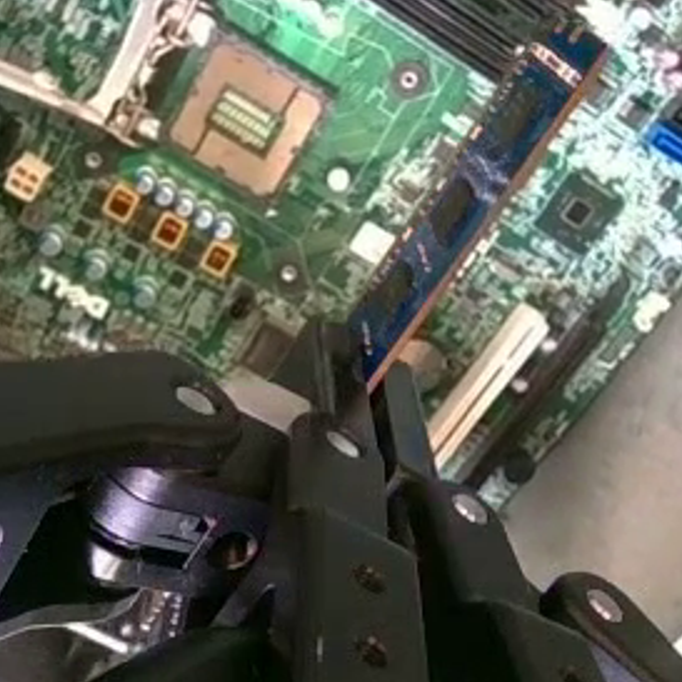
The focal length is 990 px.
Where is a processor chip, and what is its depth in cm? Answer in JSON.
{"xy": [248, 116], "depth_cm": 31.7}
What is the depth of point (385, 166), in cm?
32.5
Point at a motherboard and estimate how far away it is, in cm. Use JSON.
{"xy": [233, 46], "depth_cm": 30.5}
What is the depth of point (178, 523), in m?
0.109
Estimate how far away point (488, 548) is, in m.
0.118
